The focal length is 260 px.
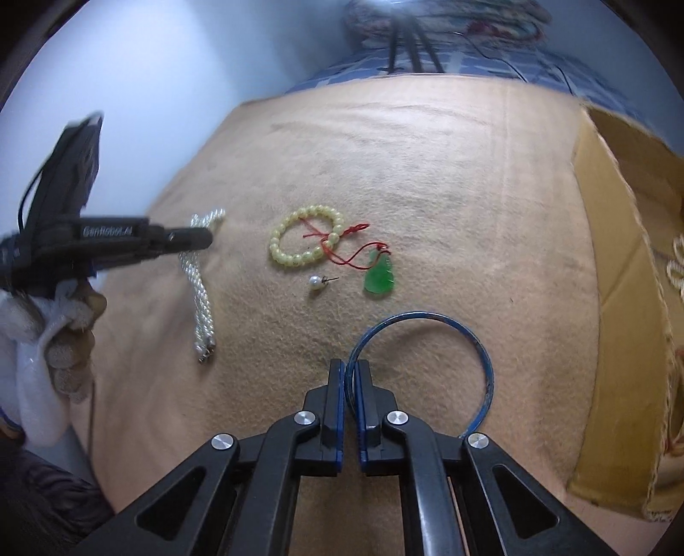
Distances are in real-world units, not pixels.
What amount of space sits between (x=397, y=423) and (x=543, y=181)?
207 millimetres

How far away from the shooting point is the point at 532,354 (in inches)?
4.09

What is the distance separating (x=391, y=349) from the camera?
0.131m

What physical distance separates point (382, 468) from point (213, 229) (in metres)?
0.264

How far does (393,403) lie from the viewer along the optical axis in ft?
0.299

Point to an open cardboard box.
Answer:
(632, 256)

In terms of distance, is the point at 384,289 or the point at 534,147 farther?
the point at 534,147

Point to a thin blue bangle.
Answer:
(485, 364)

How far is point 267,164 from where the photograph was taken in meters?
0.280

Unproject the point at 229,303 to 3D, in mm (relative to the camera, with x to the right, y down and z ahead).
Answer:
(-85, 4, 185)

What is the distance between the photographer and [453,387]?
11.2 centimetres

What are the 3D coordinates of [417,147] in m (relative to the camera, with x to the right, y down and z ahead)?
(0.069, -0.140, 0.209)

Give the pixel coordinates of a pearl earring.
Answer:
[316, 282]

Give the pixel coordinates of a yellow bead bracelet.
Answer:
(306, 239)

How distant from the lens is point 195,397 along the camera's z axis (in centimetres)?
15.6

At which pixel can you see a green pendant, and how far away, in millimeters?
(380,278), 153 millimeters

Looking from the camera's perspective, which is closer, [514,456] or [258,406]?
[514,456]

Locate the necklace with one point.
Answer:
(200, 299)

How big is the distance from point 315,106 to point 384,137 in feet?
0.664

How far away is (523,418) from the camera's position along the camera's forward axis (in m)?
0.092

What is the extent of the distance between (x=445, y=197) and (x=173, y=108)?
55.9 centimetres

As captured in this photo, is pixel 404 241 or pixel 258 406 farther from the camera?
pixel 404 241

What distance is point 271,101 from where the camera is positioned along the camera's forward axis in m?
0.447
